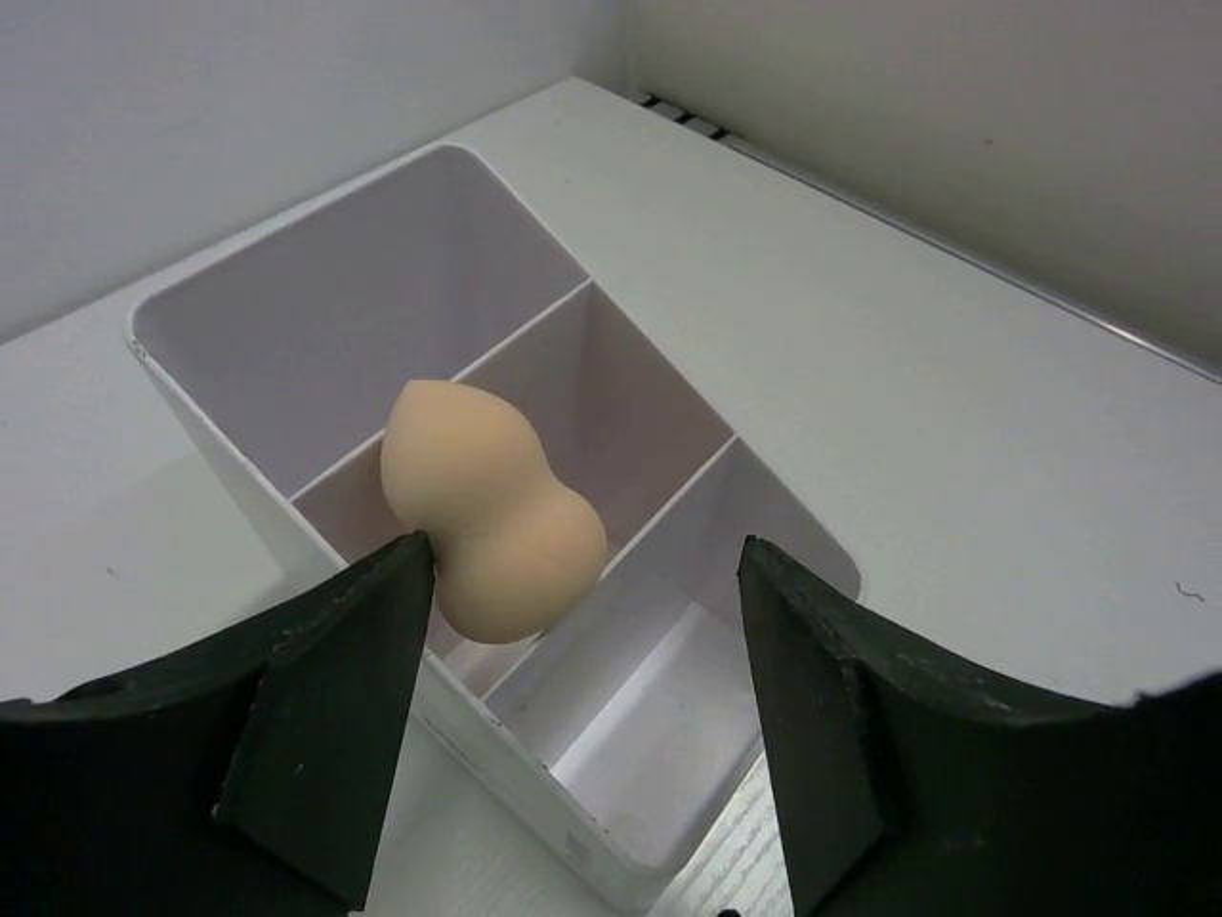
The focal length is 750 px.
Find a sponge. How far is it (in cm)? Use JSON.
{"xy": [485, 516], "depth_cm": 14.7}
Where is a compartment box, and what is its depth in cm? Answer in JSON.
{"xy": [344, 308], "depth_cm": 19.1}
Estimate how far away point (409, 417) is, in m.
0.149
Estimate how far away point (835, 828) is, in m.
0.087
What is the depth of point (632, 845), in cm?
21.2
